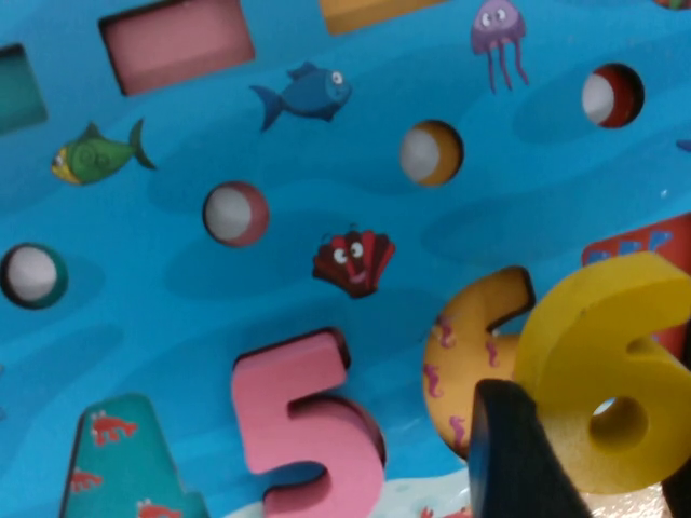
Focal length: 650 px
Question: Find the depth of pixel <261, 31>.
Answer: ~0.120 m

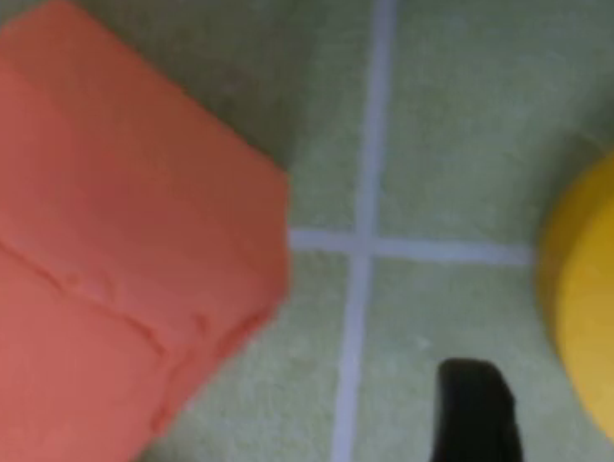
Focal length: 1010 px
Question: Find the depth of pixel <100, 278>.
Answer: ~0.090 m

